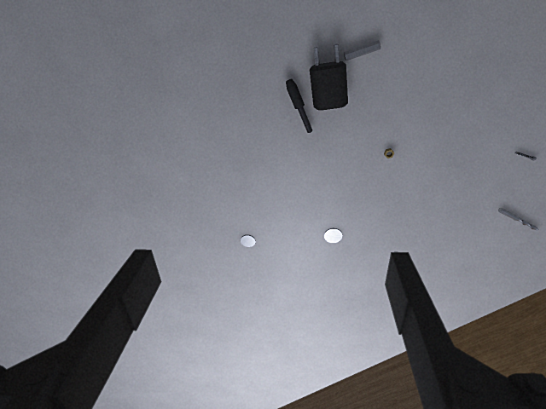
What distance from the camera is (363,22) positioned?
29.5cm

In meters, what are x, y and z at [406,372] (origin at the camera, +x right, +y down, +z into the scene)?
(0.824, 1.036, 1.945)

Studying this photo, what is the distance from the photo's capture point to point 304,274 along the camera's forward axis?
0.482 meters

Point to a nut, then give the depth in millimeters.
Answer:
(391, 155), 361 millimeters

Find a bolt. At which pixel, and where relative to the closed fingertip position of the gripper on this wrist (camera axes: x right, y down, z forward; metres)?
[526,156], offset (0.285, -0.077, 0.228)

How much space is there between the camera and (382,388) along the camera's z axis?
2068 mm

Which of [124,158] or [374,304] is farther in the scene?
[374,304]

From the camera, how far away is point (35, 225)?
47.2cm

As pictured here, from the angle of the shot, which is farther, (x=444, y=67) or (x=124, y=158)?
(x=124, y=158)

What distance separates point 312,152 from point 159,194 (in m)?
0.201

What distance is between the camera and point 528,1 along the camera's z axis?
0.890 ft

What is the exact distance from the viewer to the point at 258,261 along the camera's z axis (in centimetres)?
47.4

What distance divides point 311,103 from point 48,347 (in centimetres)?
66.2

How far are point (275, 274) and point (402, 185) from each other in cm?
22.4

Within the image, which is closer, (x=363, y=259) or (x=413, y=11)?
(x=413, y=11)

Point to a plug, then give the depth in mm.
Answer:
[298, 102], 331 mm

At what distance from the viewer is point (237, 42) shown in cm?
31.6

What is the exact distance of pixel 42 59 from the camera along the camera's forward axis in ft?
1.130

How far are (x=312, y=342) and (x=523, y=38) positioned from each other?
0.517 metres

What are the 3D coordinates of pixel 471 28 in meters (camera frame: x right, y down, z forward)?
(0.183, -0.162, 0.287)

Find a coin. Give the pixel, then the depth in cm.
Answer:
(333, 235), 43.4 cm

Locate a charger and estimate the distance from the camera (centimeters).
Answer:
(328, 83), 30.9 centimeters
